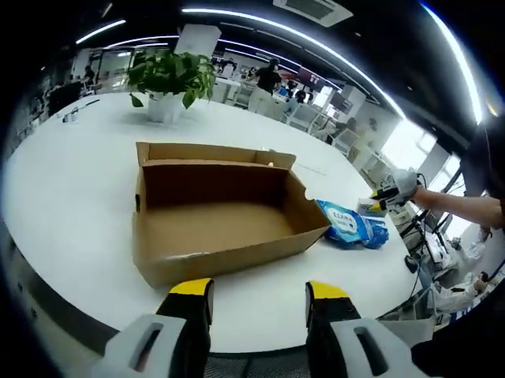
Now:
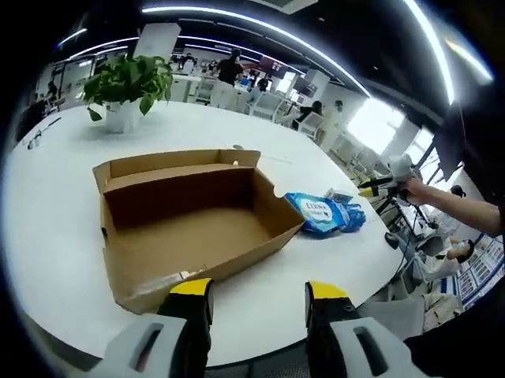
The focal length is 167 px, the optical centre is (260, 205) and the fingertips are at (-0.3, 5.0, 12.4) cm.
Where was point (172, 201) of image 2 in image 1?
[207, 188]
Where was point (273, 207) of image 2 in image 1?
[302, 208]
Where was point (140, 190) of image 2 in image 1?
[178, 170]
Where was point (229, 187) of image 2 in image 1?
[262, 185]
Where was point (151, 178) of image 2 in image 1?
[191, 162]
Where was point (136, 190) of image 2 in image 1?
[174, 170]
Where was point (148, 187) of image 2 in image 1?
[187, 169]
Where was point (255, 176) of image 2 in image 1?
[288, 177]
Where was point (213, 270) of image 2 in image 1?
[237, 252]
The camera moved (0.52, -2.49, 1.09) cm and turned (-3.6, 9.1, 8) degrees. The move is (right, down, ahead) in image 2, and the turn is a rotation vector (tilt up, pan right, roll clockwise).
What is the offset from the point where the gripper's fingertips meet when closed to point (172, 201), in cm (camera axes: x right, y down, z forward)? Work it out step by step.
In image 1: (207, 188)
Lens distortion: small
Without the rotation = (207, 188) rotated by (3.6, -9.1, -8) degrees = (173, 186)
Parallax in y = 186 - 201 = -15 px
Pixels from centre = 186 - 205 = -19 px
Depth = (focal length · move down - pixels from centre · move ahead) / parallax = (167 · (-2.49) - (-19) · 1.09) / (-15) = (-415.83 - (-20.71)) / (-15) = -395.12 / (-15) = 26.3 cm
Right of the camera ≈ -15.4 cm
Down from the camera ≈ -0.6 cm
From the fingertips = (right, down, depth) - fingertips = (-15.4, -0.6, 26.3) - (-0.3, 5.0, 12.4) = (-15.1, -5.6, 13.9) cm
Between the fingers? no
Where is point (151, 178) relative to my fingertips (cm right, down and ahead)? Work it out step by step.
In image 1: (191, 162)
Lens distortion: too large to triangulate
Depth by eye ≈ 21.5 cm
Right of the camera ≈ -16.7 cm
Down from the camera ≈ -4.2 cm
From the fingertips = (right, down, depth) - fingertips = (-16.7, -4.2, 21.5) - (-0.3, 5.0, 12.4) = (-16.4, -9.2, 9.1) cm
Between the fingers? no
